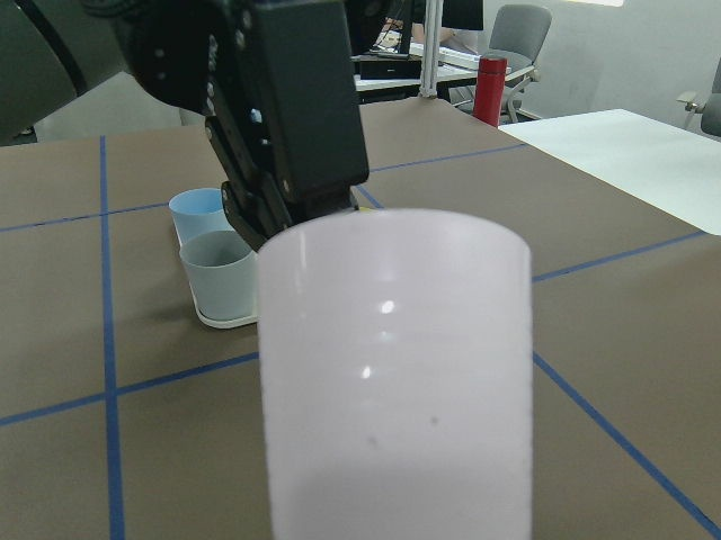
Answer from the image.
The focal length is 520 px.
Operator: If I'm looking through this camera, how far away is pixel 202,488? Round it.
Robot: Maybe 40 centimetres.
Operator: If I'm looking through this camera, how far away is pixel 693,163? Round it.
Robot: Maybe 125 centimetres.
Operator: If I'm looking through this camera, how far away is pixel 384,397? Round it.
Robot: Maybe 12 centimetres.
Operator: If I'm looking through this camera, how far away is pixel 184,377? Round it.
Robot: Maybe 50 centimetres.
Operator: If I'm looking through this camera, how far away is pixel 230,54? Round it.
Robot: Maybe 20 centimetres.
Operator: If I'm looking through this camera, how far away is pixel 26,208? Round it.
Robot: Maybe 81 centimetres.
